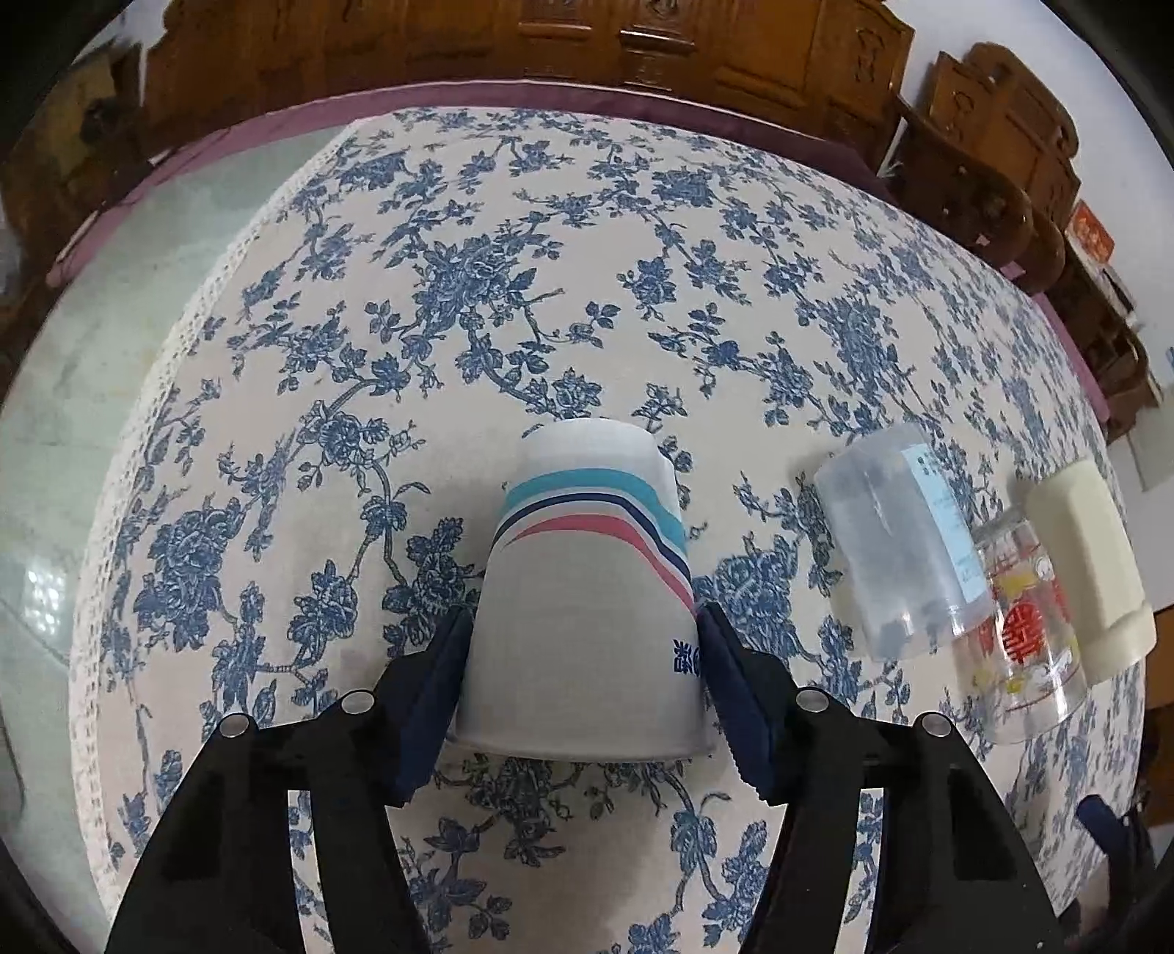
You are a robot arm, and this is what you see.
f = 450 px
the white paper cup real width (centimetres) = 5.1
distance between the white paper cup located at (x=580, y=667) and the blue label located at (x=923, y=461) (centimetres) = 14.1
